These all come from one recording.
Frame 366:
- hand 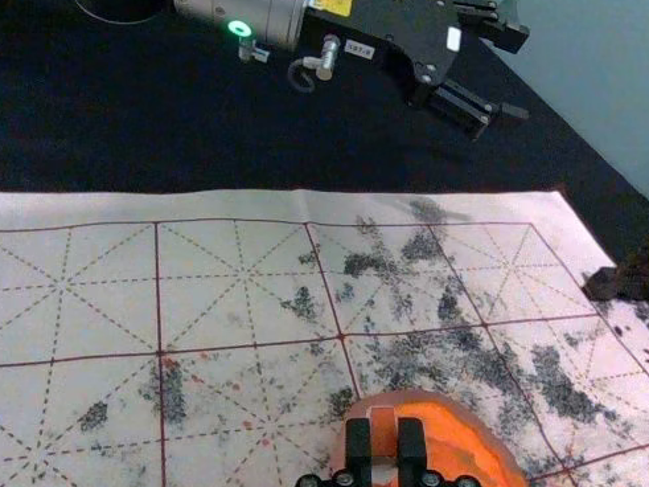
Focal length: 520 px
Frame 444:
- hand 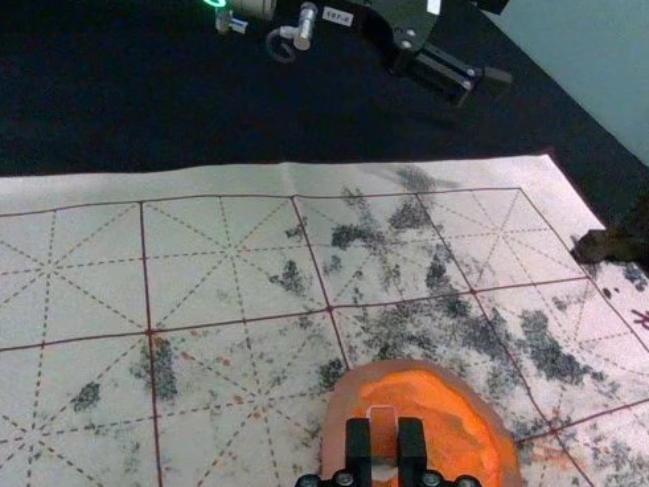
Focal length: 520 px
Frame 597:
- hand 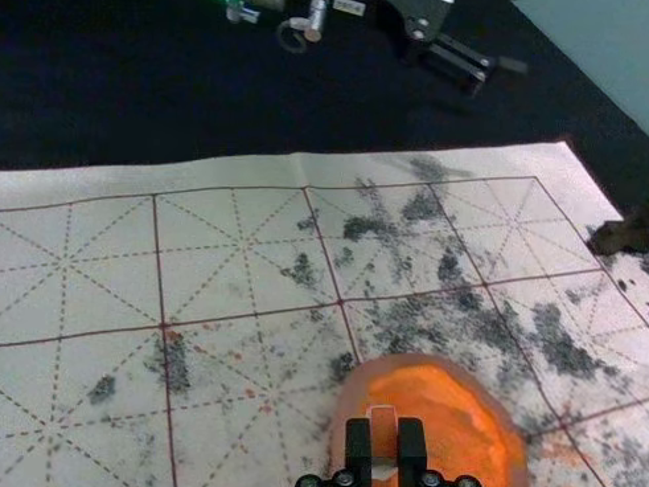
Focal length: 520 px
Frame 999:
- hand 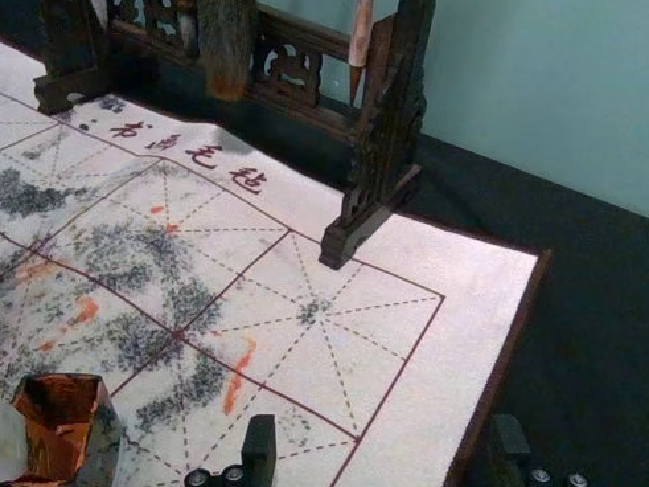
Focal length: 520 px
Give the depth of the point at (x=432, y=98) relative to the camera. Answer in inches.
15.6 inches
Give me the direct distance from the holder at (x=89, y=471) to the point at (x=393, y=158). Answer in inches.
8.1 inches
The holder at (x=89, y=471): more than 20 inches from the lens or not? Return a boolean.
False
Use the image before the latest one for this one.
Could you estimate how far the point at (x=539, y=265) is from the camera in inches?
13.7 inches
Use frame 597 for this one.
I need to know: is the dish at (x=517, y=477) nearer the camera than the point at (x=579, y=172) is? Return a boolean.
True
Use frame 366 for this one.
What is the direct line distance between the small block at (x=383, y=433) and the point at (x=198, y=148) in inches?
12.3 inches
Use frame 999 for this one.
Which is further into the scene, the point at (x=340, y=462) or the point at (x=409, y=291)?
The point at (x=409, y=291)
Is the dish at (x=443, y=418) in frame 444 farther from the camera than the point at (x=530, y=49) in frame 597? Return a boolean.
False
